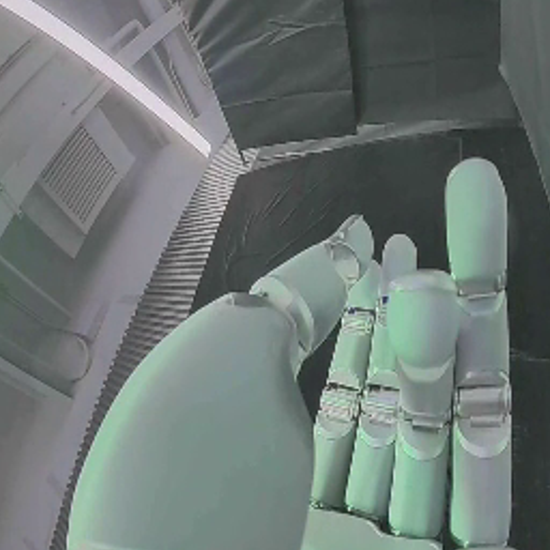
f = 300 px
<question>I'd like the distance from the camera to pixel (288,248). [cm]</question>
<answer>About 111.8 cm from the camera.</answer>
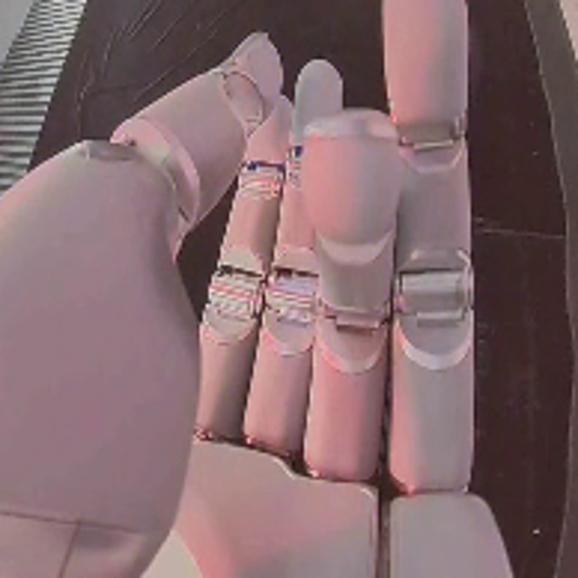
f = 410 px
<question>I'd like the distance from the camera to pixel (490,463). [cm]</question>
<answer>About 70.1 cm from the camera.</answer>
